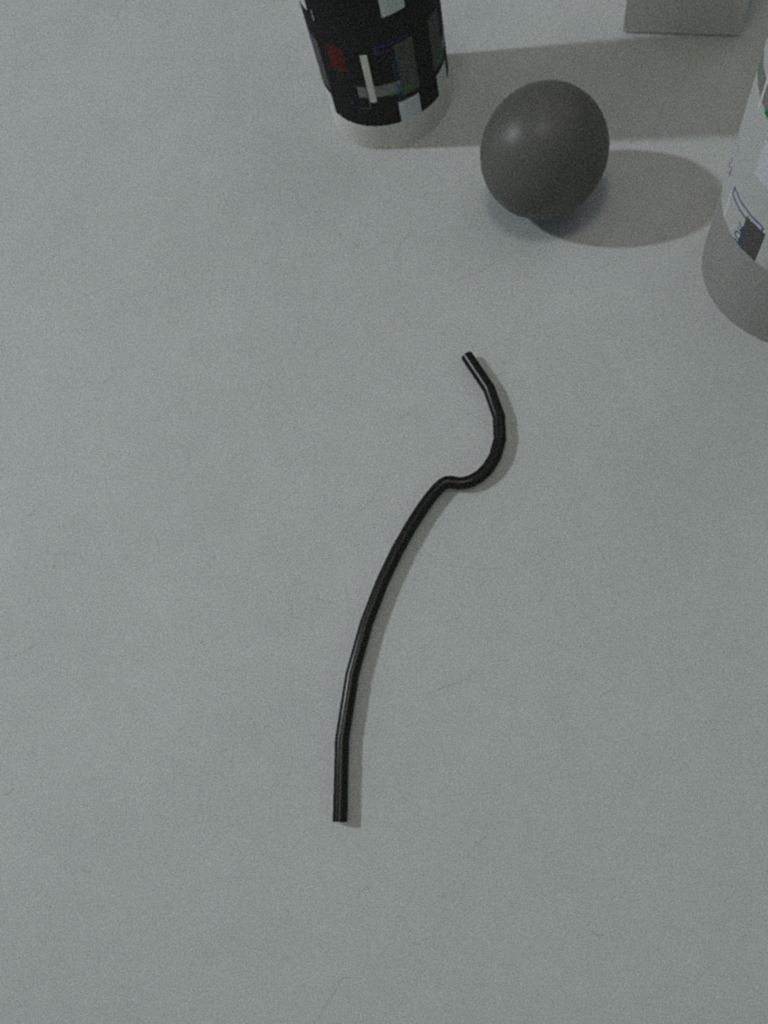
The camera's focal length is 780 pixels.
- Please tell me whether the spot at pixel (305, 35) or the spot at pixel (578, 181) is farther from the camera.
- The spot at pixel (305, 35).
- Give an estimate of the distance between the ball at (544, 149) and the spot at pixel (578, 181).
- Roughly 0.021 m.
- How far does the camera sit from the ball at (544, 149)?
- Roughly 0.322 m.
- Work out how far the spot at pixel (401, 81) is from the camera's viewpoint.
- Roughly 0.367 m.
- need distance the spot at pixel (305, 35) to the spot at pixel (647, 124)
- Roughly 0.203 m.
